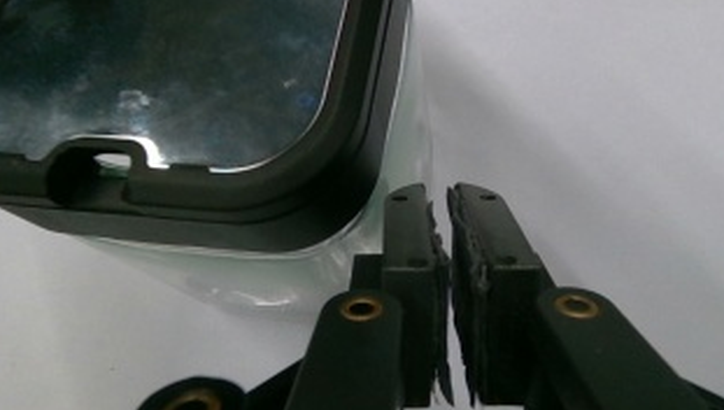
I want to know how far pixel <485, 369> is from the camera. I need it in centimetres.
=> 7.3 cm.
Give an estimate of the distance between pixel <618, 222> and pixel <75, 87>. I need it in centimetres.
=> 13.7 cm.
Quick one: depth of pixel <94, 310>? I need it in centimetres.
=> 16.3 cm.
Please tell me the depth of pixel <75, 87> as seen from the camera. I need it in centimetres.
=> 8.3 cm.
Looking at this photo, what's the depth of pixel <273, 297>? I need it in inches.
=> 6.0 in.
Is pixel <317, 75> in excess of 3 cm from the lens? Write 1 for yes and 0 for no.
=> 1
